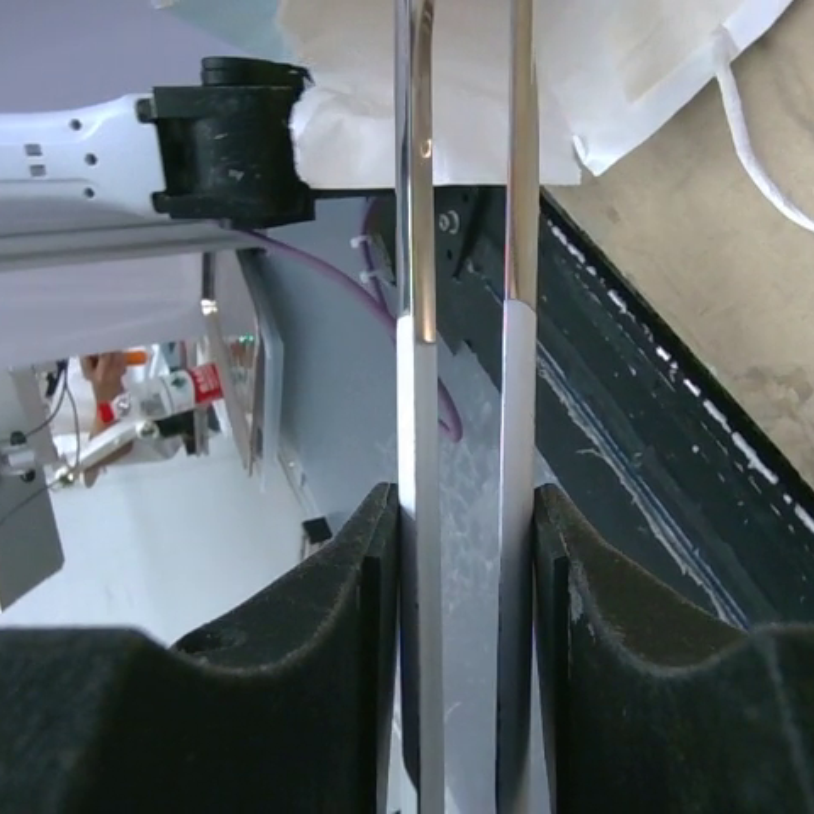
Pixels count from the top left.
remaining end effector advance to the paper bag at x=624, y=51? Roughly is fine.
About 0.20 meters.
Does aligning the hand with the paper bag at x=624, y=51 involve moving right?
Yes.
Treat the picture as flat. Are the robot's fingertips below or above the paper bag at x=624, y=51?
Below.
